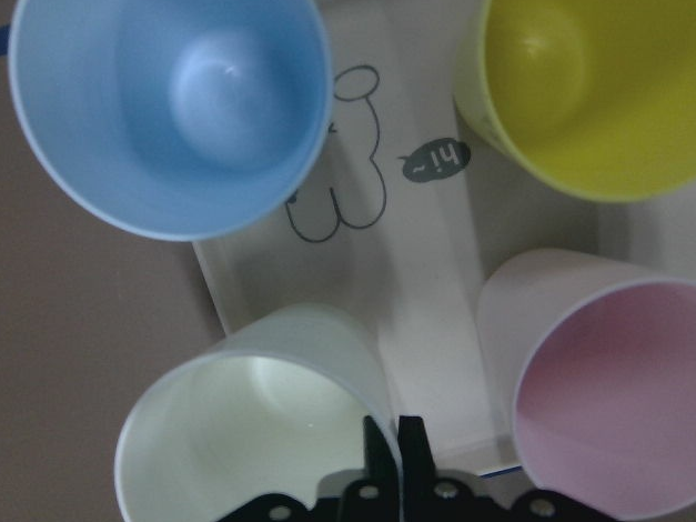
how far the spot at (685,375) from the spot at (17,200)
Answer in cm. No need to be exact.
Approximately 26 cm.
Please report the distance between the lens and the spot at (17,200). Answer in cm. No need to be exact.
I'd say 21 cm.
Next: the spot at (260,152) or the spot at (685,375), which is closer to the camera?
The spot at (685,375) is closer to the camera.
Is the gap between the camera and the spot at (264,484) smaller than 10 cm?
No
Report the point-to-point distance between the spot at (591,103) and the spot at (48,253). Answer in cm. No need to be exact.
Close to 22 cm.
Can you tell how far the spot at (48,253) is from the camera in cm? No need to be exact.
22 cm or so.
